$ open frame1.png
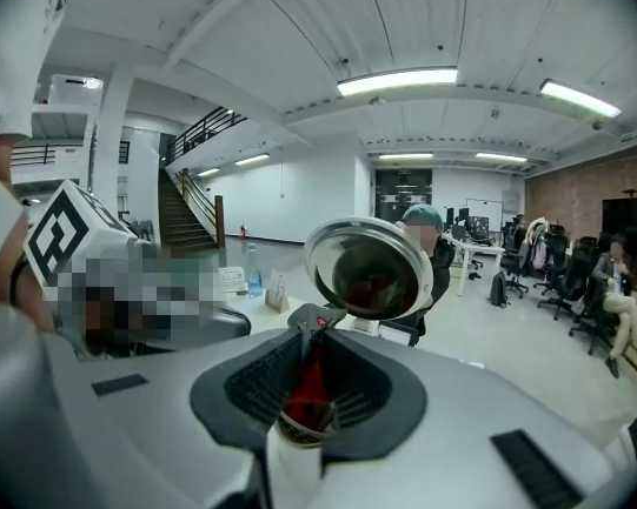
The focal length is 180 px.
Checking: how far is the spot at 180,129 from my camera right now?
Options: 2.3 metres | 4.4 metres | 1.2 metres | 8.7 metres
4.4 metres
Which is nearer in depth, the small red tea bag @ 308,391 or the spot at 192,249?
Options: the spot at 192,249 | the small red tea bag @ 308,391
the small red tea bag @ 308,391
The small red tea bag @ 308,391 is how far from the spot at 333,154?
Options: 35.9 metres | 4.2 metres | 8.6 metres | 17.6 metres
4.2 metres
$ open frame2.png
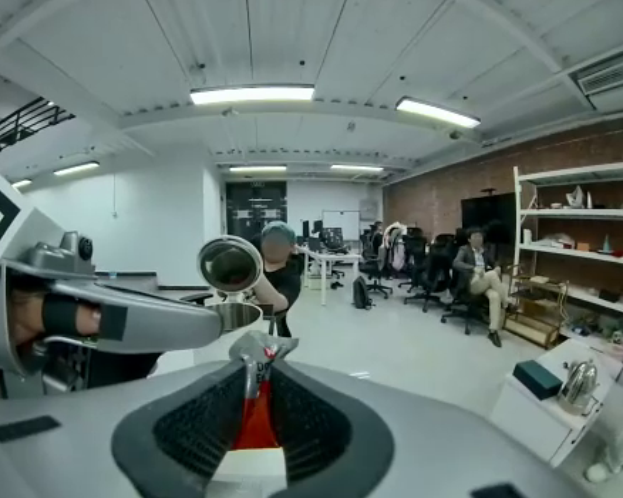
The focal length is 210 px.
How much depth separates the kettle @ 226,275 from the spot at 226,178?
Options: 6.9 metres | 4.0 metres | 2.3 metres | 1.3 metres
4.0 metres
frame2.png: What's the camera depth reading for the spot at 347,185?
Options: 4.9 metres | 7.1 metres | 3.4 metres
4.9 metres
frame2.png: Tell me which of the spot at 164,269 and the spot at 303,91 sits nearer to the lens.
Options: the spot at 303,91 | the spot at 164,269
the spot at 303,91
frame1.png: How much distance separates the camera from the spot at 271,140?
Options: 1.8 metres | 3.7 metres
3.7 metres
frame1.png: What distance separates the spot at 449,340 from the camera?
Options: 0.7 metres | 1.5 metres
1.5 metres
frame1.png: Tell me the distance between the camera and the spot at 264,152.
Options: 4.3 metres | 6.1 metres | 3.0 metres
4.3 metres
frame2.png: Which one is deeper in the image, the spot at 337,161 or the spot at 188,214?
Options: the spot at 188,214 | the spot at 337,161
the spot at 337,161
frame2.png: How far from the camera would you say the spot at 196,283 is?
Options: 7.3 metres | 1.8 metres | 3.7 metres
3.7 metres
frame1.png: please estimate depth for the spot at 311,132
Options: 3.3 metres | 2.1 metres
3.3 metres
